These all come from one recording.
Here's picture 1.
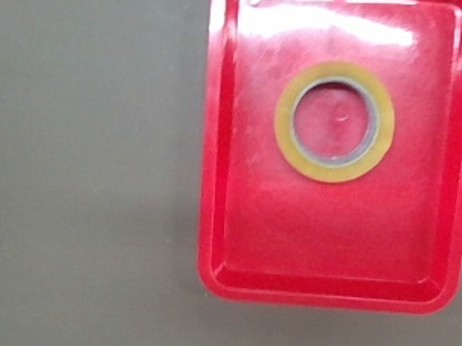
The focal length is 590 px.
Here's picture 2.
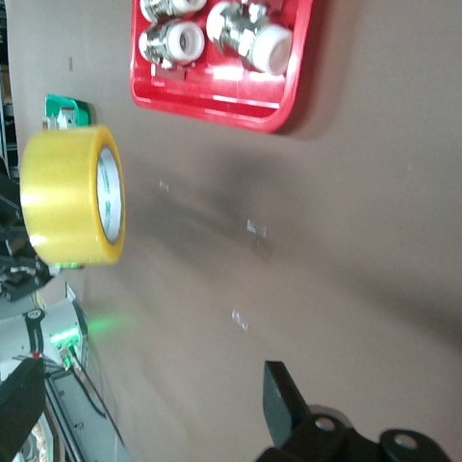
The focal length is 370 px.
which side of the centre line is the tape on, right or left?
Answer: left
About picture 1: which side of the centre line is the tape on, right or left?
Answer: right
